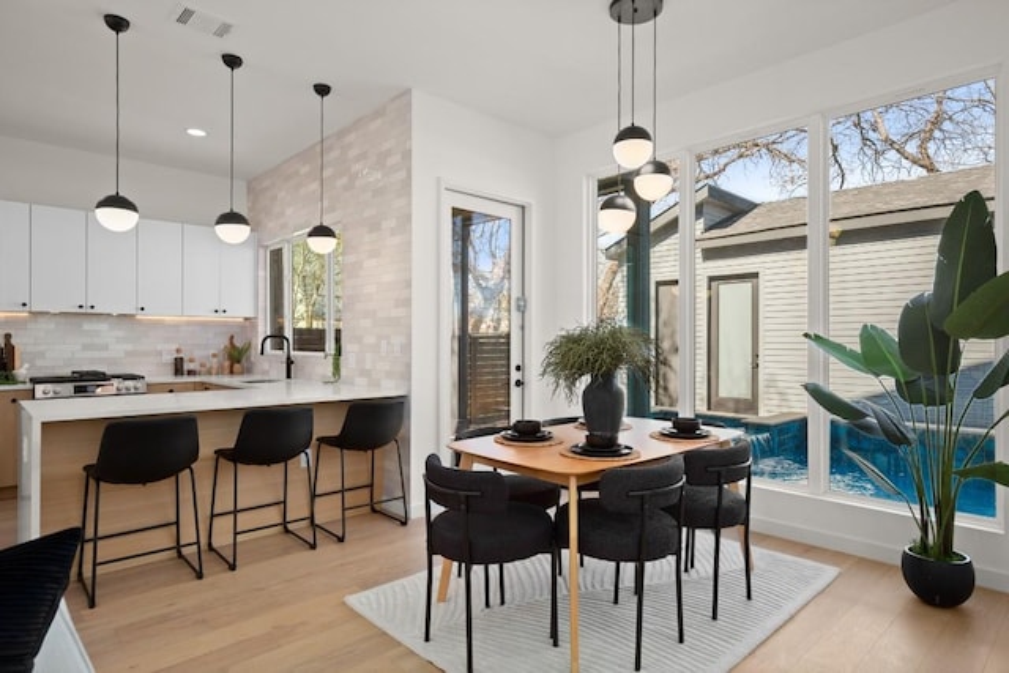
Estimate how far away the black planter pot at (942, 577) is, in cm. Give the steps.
Edge pixels: (902, 576), (976, 576)
Physical span ≈ 35.2 cm
Span in pixels = 976 - 902 = 74 px
Focal length ≈ 600 px
Depth = focal length * physical span / span in pixels = 600 * 35.2 / 74 = 285.4 cm
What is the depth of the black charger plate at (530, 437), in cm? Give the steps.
Edge pixels: (499, 436), (554, 437)
Physical span ≈ 27.1 cm
Span in pixels = sqrt((554 - 499)^2 + (437 - 436)^2) = 55 px
Depth = focal length * physical span / span in pixels = 600 * 27.1 / 55 = 295.6 cm
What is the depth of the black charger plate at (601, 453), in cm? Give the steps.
Edge pixels: (569, 450), (633, 452)
Physical span ≈ 28.8 cm
Span in pixels = sqrt((633 - 569)^2 + (452 - 450)^2) = 64 px
Depth = focal length * physical span / span in pixels = 600 * 28.8 / 64 = 270.0 cm
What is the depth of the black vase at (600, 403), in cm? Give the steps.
Edge pixels: (604, 373), (604, 434)
Physical span ≈ 29.1 cm
Span in pixels = 434 - 373 = 61 px
Depth = focal length * physical span / span in pixels = 600 * 29.1 / 61 = 286.2 cm
